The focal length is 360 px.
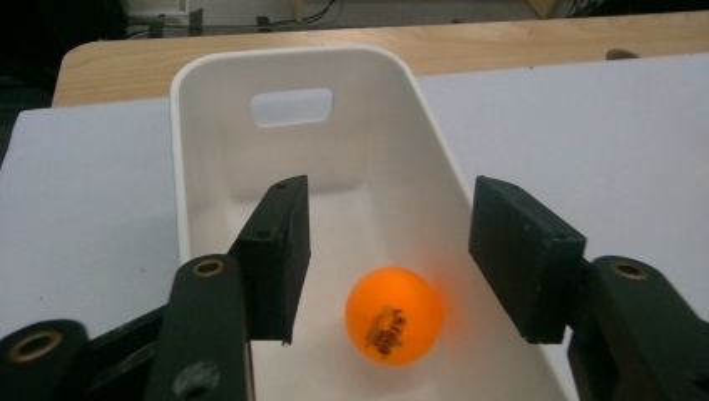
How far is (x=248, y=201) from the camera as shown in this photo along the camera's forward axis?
22.4 cm

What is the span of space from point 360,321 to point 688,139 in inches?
13.18

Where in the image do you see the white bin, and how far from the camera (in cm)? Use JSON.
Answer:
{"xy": [208, 117], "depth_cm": 16.6}

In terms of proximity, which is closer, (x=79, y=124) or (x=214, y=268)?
(x=214, y=268)

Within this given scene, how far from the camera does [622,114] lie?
31.6 cm

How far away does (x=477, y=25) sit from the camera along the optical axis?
40.5 cm

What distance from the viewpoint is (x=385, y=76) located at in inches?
6.74

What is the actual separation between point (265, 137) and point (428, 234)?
0.100 m

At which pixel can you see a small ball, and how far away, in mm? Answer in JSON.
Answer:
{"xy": [393, 314], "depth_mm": 156}

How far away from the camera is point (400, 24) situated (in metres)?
1.604

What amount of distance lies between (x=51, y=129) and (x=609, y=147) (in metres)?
0.416

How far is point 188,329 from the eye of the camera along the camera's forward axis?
0.055 m

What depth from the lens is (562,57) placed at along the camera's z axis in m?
0.392

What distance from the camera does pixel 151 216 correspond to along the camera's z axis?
8.64 inches

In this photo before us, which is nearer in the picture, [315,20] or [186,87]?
[186,87]

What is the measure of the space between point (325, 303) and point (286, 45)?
0.262 metres

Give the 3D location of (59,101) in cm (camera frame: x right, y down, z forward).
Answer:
(-23.4, -7.9, 28.5)

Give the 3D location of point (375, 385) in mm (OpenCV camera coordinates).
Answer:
(11, 93, 183)

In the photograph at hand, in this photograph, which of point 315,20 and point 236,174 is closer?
point 236,174
